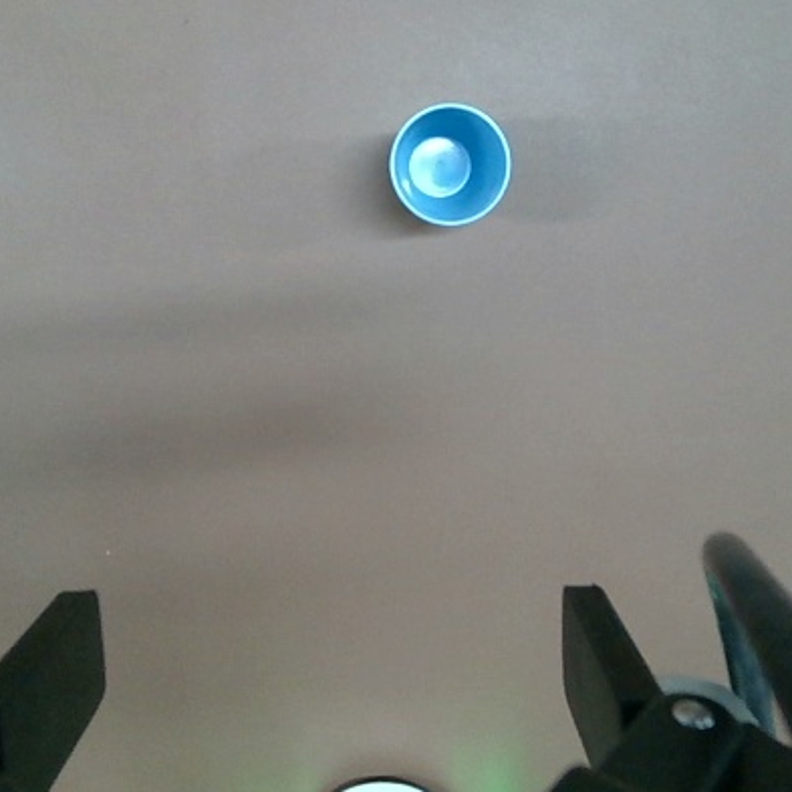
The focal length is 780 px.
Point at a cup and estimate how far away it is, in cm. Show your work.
Pixel: (450, 162)
Opposite edges: (411, 119), (487, 210)
Apparent size = sqrt((487 - 411)^2 + (210 - 119)^2) = 119 px
Actual size: about 8.6 cm
Distance from the camera = focal length * actual size / apparent size = 780 * 8.6 / 119 = 56.4 cm
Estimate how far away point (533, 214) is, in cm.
61.9
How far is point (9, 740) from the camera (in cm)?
11.4
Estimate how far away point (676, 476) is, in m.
0.65
